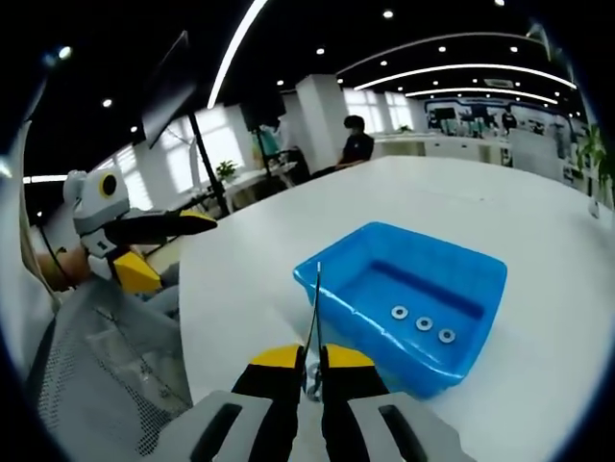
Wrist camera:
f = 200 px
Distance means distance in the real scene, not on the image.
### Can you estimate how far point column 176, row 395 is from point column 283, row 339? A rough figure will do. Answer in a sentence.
The estimated distance from point column 176, row 395 to point column 283, row 339 is 0.15 metres.

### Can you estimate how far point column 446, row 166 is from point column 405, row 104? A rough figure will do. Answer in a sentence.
The estimated distance from point column 446, row 166 to point column 405, row 104 is 6.15 metres.

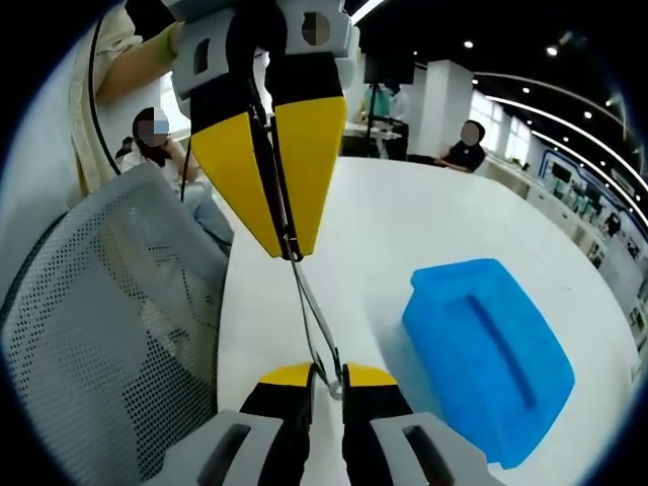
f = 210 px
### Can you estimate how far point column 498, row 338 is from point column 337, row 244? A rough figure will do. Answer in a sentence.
The estimated distance from point column 498, row 338 to point column 337, row 244 is 0.22 metres.

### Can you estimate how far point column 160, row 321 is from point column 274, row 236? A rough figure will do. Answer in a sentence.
The estimated distance from point column 160, row 321 to point column 274, row 236 is 0.16 metres.

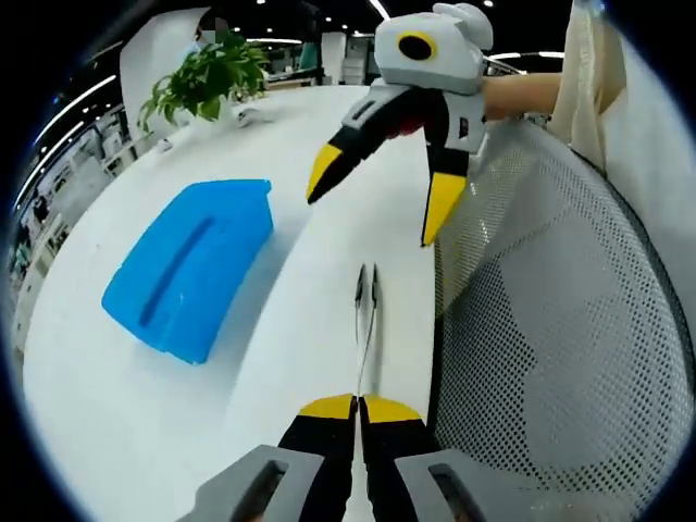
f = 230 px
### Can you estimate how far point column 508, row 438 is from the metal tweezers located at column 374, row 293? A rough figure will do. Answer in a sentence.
The estimated distance from point column 508, row 438 to the metal tweezers located at column 374, row 293 is 0.16 metres.

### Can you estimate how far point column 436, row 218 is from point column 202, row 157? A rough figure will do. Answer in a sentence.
The estimated distance from point column 436, row 218 to point column 202, row 157 is 0.53 metres.

